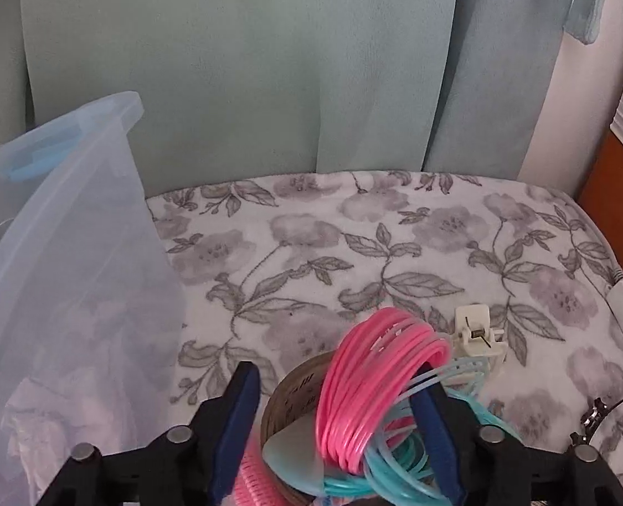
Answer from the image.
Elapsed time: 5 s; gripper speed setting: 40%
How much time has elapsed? 5 seconds
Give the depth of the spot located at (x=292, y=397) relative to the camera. About 15.0 cm.
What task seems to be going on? Picking up coiled bands
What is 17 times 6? It is 102
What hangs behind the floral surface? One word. Curtain
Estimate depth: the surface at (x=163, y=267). About 21.6 cm.
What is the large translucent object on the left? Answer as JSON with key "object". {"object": "plastic bin"}
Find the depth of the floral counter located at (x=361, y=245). About 28.4 cm.
